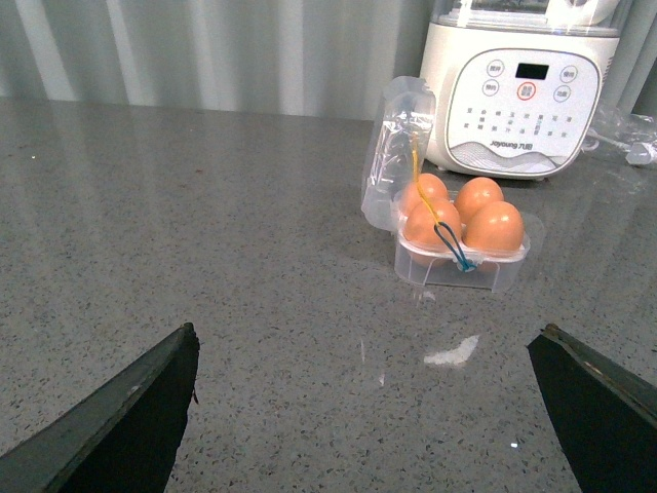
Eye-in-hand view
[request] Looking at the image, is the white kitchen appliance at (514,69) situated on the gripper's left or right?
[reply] Right.
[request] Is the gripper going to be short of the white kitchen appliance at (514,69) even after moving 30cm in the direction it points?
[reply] Yes.
